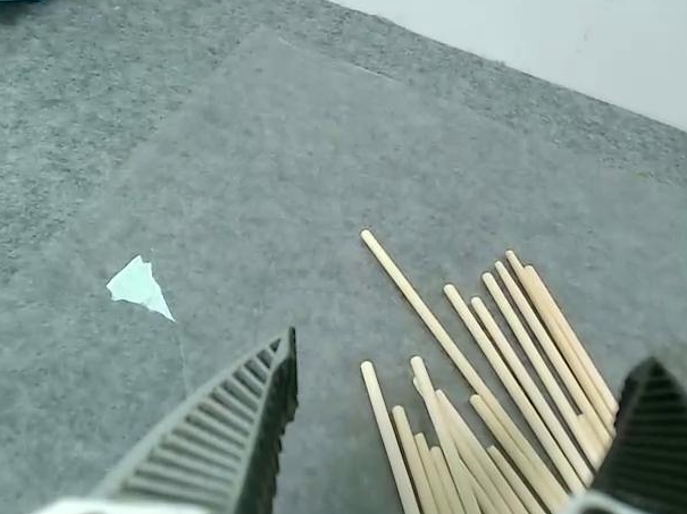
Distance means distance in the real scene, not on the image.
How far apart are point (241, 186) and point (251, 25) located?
0.168m

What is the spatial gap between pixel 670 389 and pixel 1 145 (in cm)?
31.3

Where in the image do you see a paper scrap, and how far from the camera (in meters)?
(140,288), 0.240 meters

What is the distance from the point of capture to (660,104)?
431 mm

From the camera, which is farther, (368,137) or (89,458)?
(368,137)

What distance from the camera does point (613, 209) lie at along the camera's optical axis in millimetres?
350

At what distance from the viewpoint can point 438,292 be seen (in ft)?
0.906

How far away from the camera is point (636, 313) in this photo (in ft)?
0.975

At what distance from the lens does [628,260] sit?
32.2 cm

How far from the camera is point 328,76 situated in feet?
1.216

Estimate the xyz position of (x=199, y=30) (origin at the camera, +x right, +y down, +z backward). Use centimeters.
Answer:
(-10.4, -16.4, -37.2)

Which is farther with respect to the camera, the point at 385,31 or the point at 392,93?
the point at 385,31

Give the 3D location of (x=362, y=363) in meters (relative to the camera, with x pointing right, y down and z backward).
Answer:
(0.009, 0.050, -0.239)

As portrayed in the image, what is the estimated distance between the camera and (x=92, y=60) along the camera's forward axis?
32.8 centimetres

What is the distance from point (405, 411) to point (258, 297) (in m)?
0.088

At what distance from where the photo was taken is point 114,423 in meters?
0.203

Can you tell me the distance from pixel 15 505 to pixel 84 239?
11.9cm

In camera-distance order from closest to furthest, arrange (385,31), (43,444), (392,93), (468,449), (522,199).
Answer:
(43,444)
(468,449)
(522,199)
(392,93)
(385,31)
